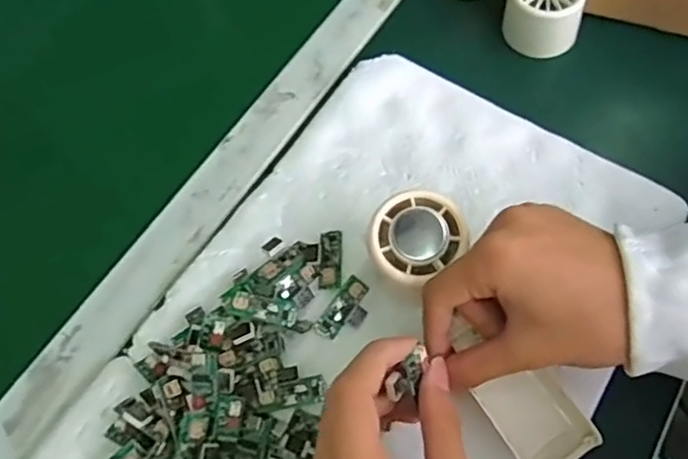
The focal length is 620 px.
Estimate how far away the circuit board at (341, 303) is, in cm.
37.1
